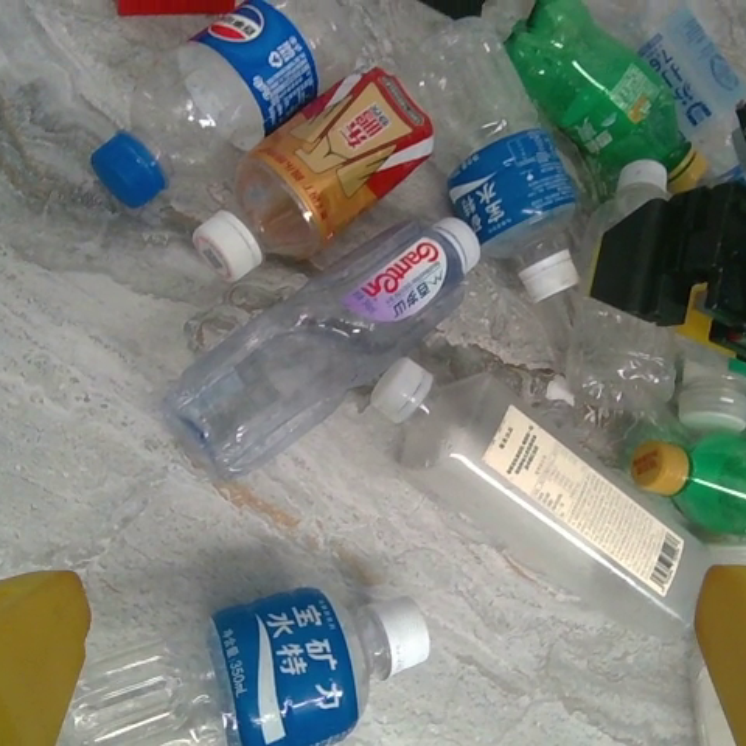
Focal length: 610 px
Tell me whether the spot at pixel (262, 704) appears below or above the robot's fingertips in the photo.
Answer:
below
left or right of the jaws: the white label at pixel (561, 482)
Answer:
right
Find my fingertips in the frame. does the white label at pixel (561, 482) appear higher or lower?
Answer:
higher
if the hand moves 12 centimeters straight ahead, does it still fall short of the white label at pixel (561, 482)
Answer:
yes
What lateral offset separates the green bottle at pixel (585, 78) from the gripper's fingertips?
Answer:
right 12.4 centimeters
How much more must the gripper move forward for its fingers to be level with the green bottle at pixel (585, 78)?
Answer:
35.8 centimeters
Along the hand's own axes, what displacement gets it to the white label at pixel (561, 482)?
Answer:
right 8.5 centimeters, down 10.5 centimeters and forward 17.9 centimeters
